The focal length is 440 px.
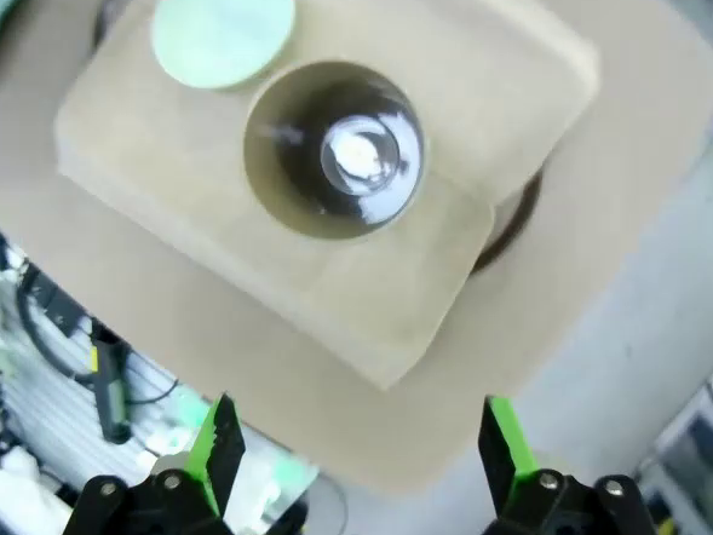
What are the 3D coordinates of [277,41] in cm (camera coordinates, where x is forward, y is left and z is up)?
(28.1, 5.6, 16.1)

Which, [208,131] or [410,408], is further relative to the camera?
[410,408]

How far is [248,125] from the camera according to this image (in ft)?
0.626

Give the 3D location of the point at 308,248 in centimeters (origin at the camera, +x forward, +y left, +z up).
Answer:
(35.5, 3.9, 1.5)

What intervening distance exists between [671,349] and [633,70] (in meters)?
1.412

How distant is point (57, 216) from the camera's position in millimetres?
388

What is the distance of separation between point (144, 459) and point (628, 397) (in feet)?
5.069

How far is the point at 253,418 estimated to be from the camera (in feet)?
1.382

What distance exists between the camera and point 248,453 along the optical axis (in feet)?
1.887

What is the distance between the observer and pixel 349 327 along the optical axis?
1.195ft

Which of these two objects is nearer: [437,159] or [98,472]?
[437,159]

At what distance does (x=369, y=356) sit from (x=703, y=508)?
5.554ft

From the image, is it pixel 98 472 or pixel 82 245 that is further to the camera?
pixel 98 472

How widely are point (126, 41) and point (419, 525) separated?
1.798m

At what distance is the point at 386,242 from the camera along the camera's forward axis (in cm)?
34.9

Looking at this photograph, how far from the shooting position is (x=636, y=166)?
324mm

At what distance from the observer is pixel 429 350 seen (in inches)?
15.11
